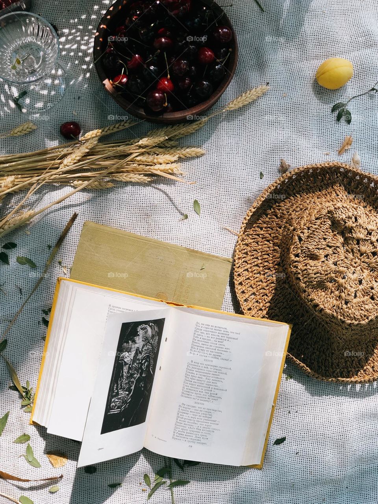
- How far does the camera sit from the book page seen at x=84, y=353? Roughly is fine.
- roughly 66 cm
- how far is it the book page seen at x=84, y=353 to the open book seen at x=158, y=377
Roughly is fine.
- roughly 9 cm
